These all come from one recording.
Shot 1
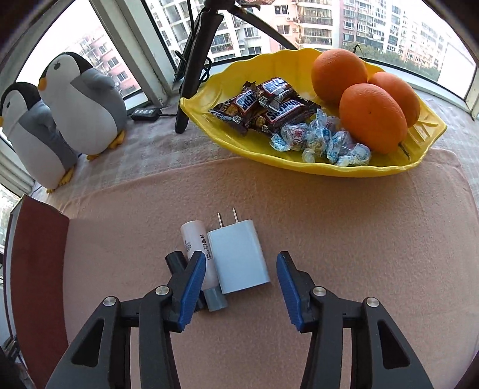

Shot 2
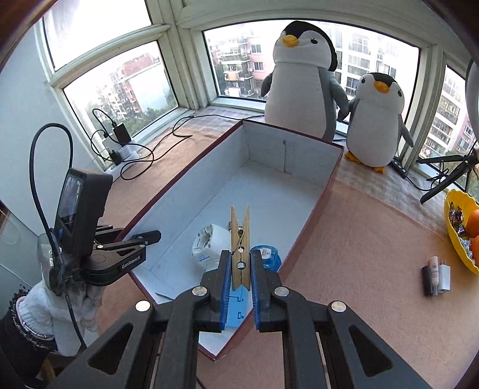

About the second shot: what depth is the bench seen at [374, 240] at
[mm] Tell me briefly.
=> Approximately 245 millimeters.
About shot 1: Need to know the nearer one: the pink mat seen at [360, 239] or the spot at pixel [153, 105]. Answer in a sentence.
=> The pink mat seen at [360, 239] is closest.
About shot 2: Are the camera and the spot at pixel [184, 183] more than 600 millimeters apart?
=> no
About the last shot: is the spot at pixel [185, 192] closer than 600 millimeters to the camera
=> yes
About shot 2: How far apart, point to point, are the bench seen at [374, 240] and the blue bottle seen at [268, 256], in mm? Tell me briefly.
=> Estimated: 188 millimeters.
